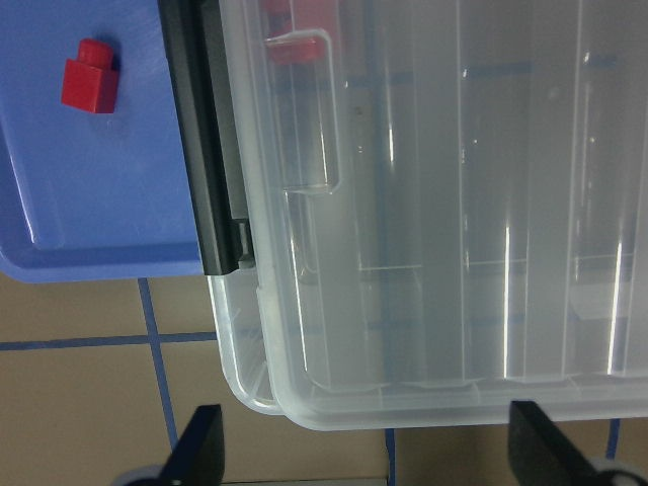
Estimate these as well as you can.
**Question:** How far is it from the surface at <207, 238> over to the surface at <204, 191>? Answer in m. Leave out the unit.
**Answer:** 0.026

**Question:** Which has the larger depth value, the surface at <114, 449> or the red block seen at <89, 84>?
**Answer:** surface at <114, 449>

